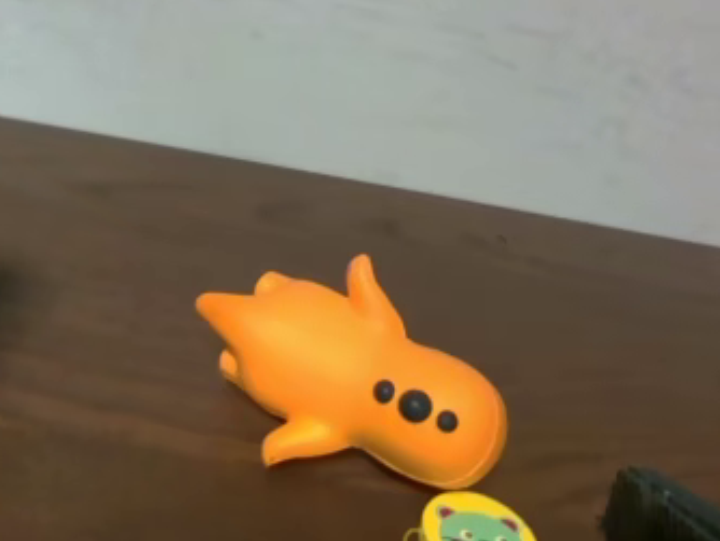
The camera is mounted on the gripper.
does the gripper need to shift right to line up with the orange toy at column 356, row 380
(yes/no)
Yes.
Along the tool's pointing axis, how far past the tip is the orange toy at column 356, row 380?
18.6 centimeters or so.
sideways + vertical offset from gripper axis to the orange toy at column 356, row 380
You'd move 3.6 centimeters to the right and 10.5 centimeters down.
